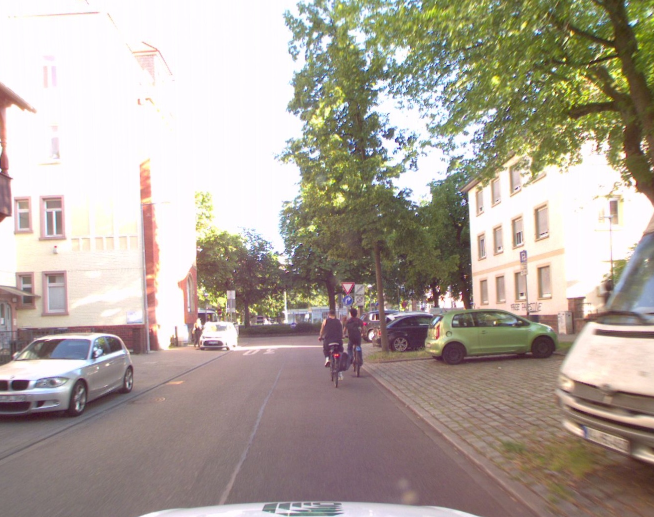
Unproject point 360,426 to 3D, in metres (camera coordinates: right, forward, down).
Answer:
(0.45, 6.75, 2.37)

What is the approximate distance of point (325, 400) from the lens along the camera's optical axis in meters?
8.76

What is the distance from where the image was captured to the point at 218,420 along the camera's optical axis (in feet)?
23.3

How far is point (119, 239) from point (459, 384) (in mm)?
20963

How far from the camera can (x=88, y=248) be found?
82.1 ft

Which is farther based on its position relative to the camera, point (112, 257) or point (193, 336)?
point (193, 336)

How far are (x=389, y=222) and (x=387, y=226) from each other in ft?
0.68

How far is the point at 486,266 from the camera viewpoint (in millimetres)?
33033

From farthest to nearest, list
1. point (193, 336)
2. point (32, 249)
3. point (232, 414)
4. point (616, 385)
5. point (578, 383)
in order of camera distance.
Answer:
1. point (193, 336)
2. point (32, 249)
3. point (232, 414)
4. point (578, 383)
5. point (616, 385)

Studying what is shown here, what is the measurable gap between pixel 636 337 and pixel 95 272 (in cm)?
2563

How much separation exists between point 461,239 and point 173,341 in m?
28.0

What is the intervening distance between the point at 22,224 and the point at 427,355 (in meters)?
23.3

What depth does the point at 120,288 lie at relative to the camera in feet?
81.4

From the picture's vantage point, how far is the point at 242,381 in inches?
471

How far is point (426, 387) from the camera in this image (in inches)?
387

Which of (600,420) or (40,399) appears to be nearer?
(600,420)

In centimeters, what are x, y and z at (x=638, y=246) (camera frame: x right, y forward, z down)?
(293, 486, -9)

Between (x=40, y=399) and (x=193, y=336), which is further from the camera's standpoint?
(x=193, y=336)

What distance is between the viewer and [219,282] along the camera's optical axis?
1836 inches

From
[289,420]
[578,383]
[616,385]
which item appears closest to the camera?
[616,385]

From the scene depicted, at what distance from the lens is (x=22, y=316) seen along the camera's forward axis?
2435 cm

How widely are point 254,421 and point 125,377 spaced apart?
4.86 m

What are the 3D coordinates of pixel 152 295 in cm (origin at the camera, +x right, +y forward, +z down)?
(-931, 2482, 193)
